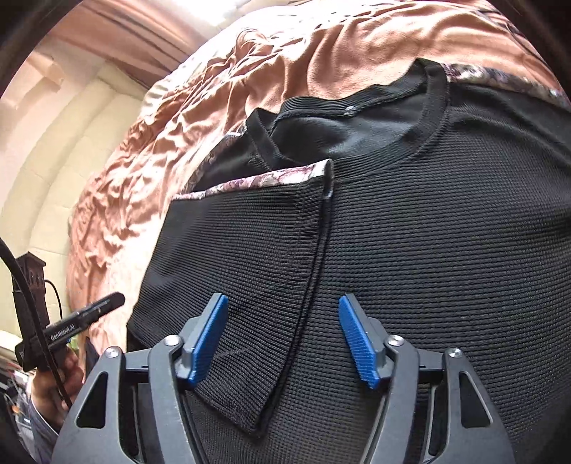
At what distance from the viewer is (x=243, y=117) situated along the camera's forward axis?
21.8cm

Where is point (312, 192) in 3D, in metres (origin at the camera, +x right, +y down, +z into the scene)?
(0.016, -0.028, 0.126)

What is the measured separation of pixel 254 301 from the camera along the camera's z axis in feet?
0.41

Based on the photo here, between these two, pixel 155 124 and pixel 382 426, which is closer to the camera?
pixel 382 426

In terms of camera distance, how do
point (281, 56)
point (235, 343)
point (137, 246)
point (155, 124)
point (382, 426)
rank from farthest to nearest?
1. point (155, 124)
2. point (137, 246)
3. point (281, 56)
4. point (235, 343)
5. point (382, 426)

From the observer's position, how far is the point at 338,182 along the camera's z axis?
0.13 m

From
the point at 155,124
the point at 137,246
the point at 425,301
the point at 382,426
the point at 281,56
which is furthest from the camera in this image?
the point at 155,124

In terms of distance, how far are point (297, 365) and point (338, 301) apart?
37 millimetres

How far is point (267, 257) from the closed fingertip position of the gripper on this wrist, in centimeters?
3.0

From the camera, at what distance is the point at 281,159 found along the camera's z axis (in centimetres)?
15.3

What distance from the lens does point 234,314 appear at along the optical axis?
0.419 ft

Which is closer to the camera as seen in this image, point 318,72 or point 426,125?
point 426,125

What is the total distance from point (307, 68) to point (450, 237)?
186 millimetres

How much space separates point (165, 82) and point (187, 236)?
2.985 ft

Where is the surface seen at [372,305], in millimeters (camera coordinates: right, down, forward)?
(39, 28, 94)

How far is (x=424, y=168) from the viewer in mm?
102

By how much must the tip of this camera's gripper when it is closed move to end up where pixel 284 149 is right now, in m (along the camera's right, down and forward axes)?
(-0.001, -0.104, 0.027)

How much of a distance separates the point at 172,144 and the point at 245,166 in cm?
22.5

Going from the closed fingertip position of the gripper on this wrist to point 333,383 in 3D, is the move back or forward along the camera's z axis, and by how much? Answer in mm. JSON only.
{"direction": "back", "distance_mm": 44}

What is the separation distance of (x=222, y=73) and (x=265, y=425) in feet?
1.79

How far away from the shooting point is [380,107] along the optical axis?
13.4 cm

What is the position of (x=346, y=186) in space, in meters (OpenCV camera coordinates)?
(0.035, -0.032, 0.124)

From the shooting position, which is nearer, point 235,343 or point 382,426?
point 382,426

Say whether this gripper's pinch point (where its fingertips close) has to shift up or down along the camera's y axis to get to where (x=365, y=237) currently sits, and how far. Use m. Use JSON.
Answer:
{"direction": "up", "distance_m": 0.039}

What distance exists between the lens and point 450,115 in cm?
10.1

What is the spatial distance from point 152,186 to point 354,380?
0.36 m

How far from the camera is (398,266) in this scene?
3.70 inches
